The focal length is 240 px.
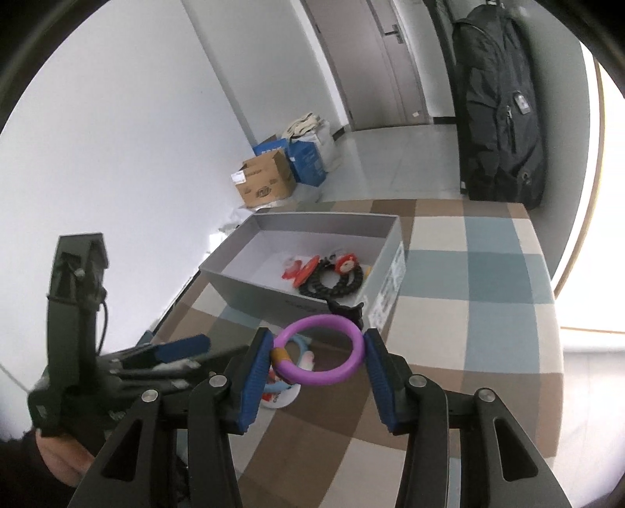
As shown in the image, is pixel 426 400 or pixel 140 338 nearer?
pixel 426 400

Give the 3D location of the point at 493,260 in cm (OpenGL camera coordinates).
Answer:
(17.1, 1.2, -19.1)

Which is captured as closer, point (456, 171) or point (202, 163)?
point (202, 163)

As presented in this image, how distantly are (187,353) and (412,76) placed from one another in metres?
2.552

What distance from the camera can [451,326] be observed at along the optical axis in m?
0.167

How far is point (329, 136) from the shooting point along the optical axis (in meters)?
1.471

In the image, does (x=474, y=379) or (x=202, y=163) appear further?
(x=202, y=163)

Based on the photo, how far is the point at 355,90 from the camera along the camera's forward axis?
191.9 cm

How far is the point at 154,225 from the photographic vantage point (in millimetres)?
880

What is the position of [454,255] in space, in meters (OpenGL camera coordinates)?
(0.136, 0.017, -0.215)

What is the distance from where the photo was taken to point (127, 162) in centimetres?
70.5

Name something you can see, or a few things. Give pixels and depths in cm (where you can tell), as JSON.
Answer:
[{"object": "grey open box", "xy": [265, 293], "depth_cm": 17.9}, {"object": "black clip", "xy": [345, 309], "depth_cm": 13.4}, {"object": "black beaded bracelet", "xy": [332, 287]}, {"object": "dark backpack", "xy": [500, 110]}, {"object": "purple ring", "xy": [353, 361]}]

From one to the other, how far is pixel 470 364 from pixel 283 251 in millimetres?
245

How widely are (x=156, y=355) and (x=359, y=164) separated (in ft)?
5.429

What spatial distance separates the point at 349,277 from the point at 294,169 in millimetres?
1207

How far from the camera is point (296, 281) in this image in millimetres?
242

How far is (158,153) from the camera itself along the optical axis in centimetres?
81.6

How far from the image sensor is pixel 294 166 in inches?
49.39
